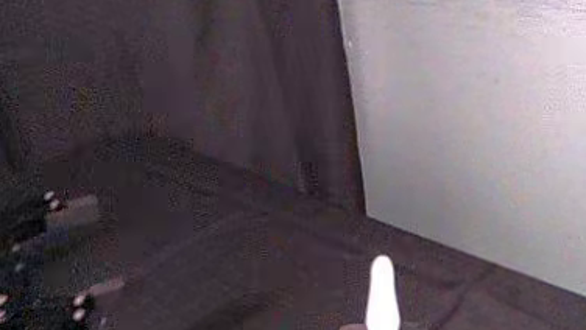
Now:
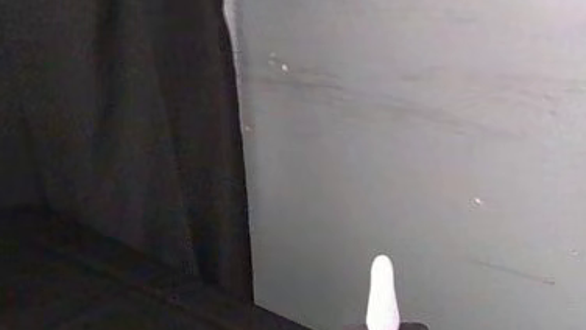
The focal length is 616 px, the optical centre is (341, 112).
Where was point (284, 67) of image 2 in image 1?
out of view
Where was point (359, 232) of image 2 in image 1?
[479, 145]
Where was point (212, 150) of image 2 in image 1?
[315, 66]
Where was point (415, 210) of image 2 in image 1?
[544, 116]
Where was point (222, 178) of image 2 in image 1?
[327, 96]
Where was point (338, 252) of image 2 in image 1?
[457, 169]
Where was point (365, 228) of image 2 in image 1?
[486, 140]
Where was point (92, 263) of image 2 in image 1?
[202, 181]
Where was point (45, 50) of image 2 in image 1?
out of view
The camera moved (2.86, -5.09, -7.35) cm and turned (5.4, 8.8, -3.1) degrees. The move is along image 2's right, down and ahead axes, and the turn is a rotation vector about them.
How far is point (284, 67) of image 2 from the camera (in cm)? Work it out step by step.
In image 1: out of view, so can't triangulate
Depth ≈ 96.1 cm
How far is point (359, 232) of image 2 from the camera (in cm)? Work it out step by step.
In image 1: (479, 145)
Lens distortion: small
With the camera's turn undone = (479, 145) rotated by (-5.4, -8.8, 3.1) degrees = (380, 207)
Parallax in y = 207 - 232 = -25 px
Pixels from centre = 207 - 112 = 95 px
Depth = (focal length · move down - pixels from centre · move ahead) / parallax = (616 · (-5.09) - 95 · (-7.35)) / (-25) = (-3135.44 - (-698.25)) / (-25) = -2437.19 / (-25) = 97.5 cm
